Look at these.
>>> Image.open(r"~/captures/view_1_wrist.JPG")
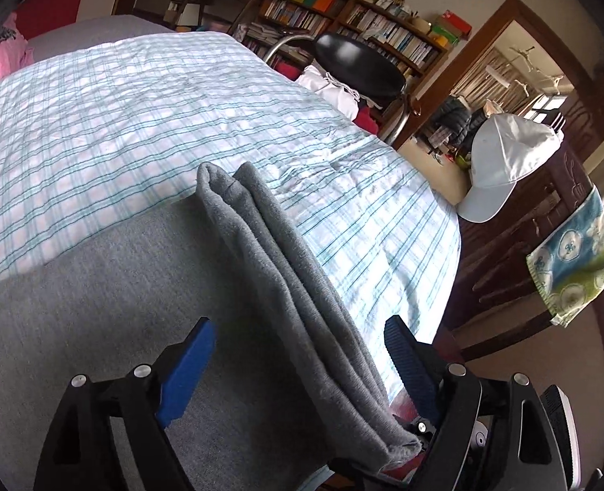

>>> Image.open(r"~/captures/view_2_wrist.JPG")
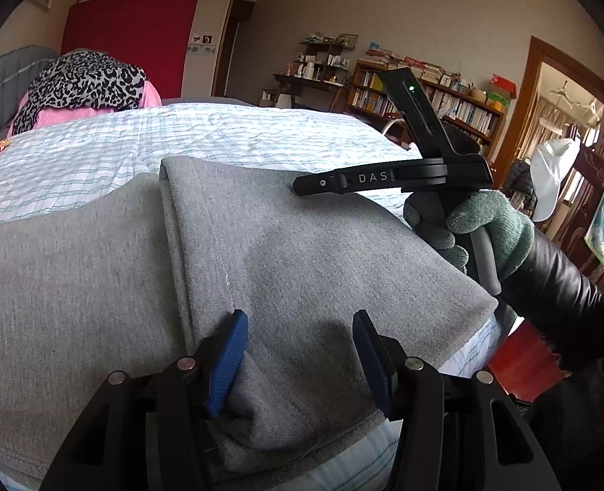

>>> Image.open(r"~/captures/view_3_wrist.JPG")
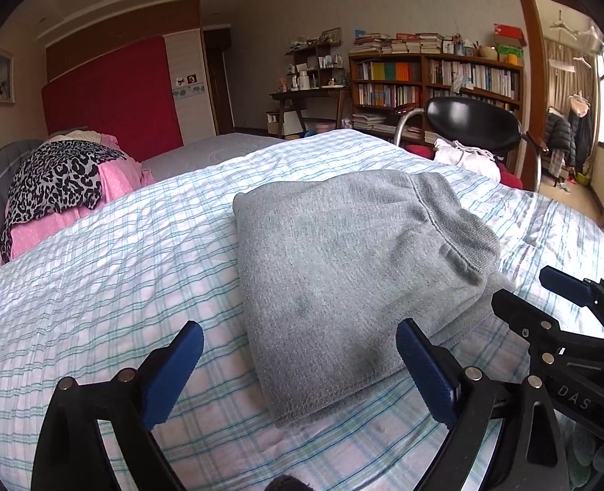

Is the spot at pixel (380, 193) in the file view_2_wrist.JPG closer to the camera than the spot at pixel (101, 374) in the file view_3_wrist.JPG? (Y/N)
N
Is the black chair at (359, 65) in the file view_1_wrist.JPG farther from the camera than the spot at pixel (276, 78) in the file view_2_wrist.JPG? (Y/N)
N
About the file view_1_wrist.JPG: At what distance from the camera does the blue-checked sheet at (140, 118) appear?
roughly 25.2 cm
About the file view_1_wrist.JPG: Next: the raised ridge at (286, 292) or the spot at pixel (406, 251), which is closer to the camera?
the raised ridge at (286, 292)
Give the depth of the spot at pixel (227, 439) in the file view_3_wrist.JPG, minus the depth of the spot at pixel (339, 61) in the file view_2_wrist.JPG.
-233.0 cm
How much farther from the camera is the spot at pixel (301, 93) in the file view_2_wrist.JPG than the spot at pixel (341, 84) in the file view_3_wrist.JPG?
90.5 cm
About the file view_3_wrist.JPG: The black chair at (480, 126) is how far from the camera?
roughly 74.3 cm
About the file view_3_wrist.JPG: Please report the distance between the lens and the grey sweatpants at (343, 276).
roughly 18.2 cm
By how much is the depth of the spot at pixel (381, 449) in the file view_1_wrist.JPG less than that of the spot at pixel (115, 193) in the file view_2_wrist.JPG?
9.9 cm
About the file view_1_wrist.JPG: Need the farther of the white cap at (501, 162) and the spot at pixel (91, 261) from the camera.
the white cap at (501, 162)
